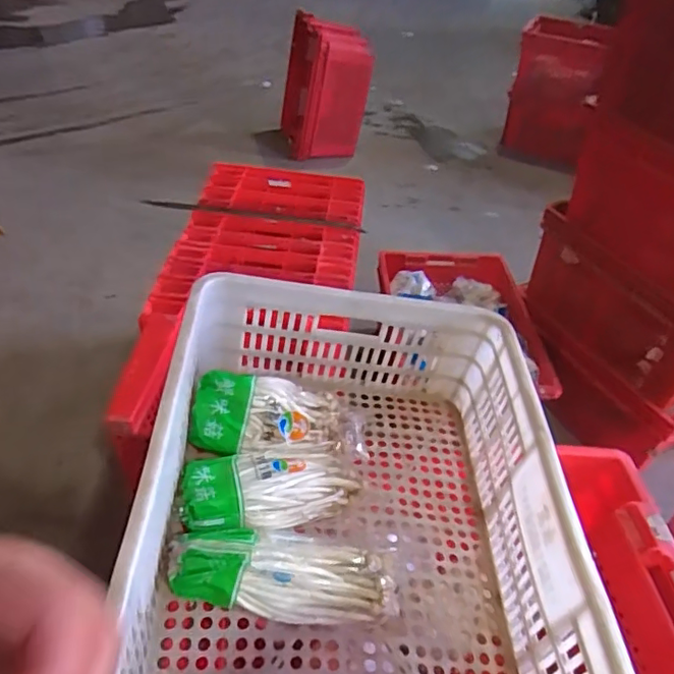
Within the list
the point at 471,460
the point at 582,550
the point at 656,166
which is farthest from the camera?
the point at 656,166

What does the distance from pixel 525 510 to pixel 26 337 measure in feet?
5.986

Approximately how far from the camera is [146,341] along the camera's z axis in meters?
1.099

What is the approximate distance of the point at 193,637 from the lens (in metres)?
0.565

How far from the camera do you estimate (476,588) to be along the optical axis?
65.4 centimetres

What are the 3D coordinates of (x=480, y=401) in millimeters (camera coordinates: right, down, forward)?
(189, 85, 783)

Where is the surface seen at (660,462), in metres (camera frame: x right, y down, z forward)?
(0.943, 0.367, 1.728)

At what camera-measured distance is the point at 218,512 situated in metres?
0.601

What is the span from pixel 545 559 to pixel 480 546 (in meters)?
0.140

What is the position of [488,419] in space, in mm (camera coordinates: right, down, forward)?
(195, 107, 762)

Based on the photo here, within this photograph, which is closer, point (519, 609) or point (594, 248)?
point (519, 609)

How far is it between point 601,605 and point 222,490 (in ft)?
1.186

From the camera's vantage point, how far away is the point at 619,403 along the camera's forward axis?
158.1cm

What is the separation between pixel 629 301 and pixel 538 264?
28.5 centimetres

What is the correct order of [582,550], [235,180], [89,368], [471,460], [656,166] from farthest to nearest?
[89,368] → [235,180] → [656,166] → [471,460] → [582,550]

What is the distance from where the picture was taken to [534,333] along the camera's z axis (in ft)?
5.492

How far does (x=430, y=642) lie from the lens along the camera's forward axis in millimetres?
592

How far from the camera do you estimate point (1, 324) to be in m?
1.968

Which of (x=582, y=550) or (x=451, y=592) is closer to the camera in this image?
(x=582, y=550)

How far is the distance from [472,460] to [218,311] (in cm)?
38.4

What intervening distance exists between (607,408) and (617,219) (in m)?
0.506

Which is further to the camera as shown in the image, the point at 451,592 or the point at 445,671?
the point at 451,592

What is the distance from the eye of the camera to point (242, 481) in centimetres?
61.8
